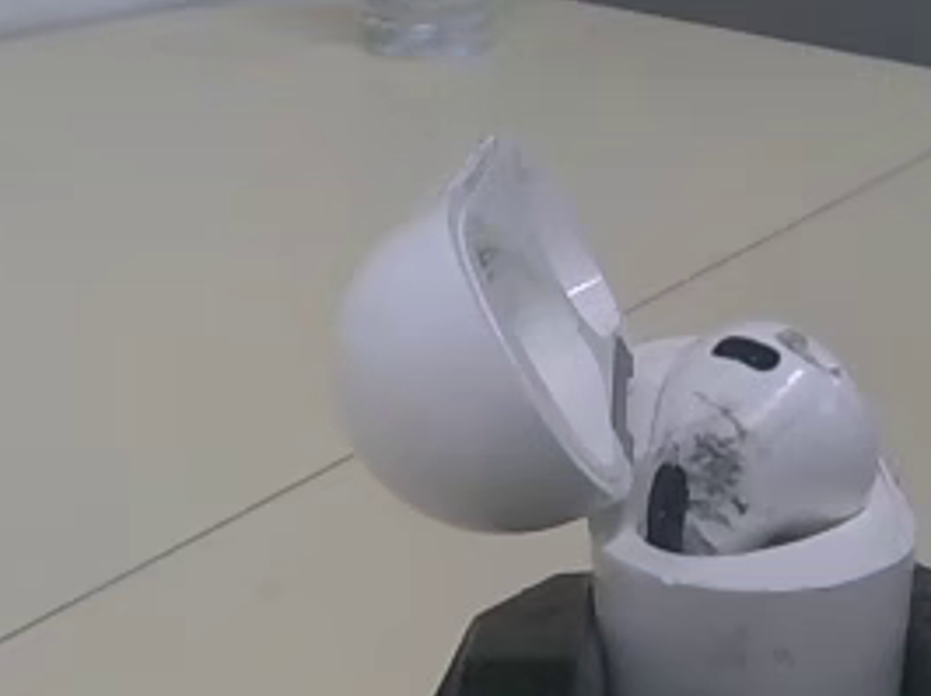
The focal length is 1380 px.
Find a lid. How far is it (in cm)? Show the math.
Location: (481, 348)
Edge pixels: (409, 223), (559, 524)
Apparent span = sqrt((559 - 409)**2 + (524 - 223)**2) = 336 px
Actual span ~ 1.9 cm
Depth = focal length * actual span / apparent span = 1380 * 1.9 / 336 = 7.8 cm
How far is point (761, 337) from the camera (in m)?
0.08
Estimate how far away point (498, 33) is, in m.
0.67
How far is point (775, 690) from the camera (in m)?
0.08
